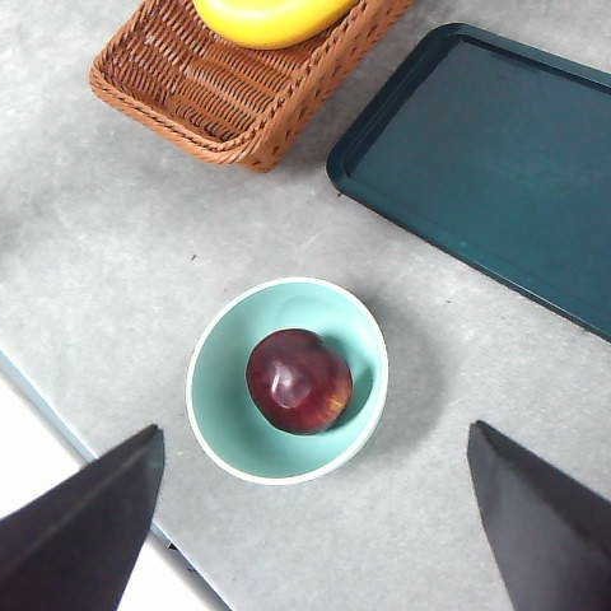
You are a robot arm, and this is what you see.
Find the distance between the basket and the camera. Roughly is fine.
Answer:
approximately 0.48 m
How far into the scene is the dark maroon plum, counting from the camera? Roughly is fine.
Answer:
approximately 0.32 m
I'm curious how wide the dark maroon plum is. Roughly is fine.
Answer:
approximately 0.06 m
